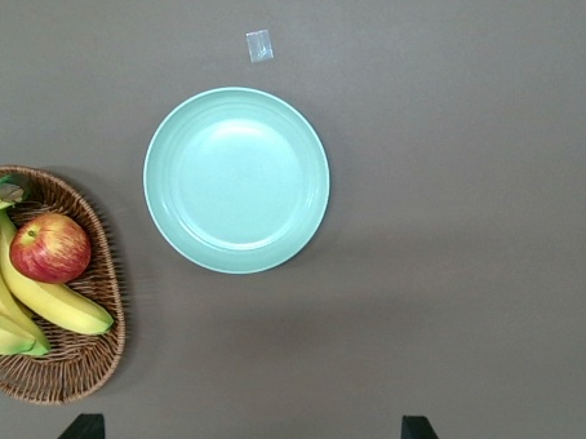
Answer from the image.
**Question:** Suppose the image is cut in two down the middle and only the left piece is saved. Is the red-yellow apple in the saved piece?
A. yes
B. no
**Answer:** A.

**Question:** Nudging the red-yellow apple so it sits nearer the image's vertical centre line means moving it which way, right or left?
A. right
B. left
**Answer:** A.

